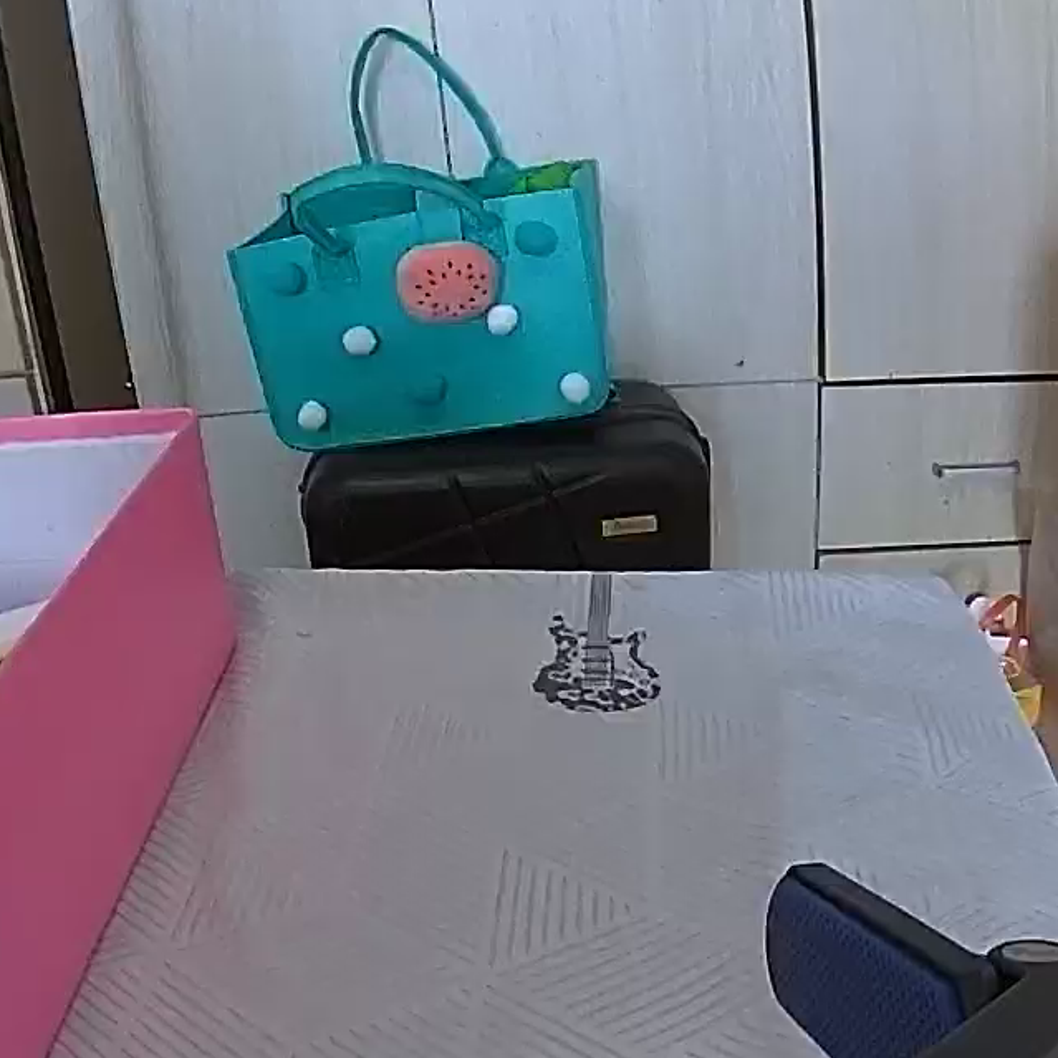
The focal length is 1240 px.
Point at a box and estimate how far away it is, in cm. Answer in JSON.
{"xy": [28, 818], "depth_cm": 33.7}
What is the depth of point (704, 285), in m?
1.153
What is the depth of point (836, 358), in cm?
116.7
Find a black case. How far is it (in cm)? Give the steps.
Position in the image: (608, 490)
Edges: (303, 476), (709, 476)
Span in pixels = 709 - 303 = 406 px
Actual span ≈ 35.1 cm
Depth = focal length * actual span / span in pixels = 1240 * 35.1 / 406 = 107.2 cm
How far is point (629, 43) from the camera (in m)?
1.051
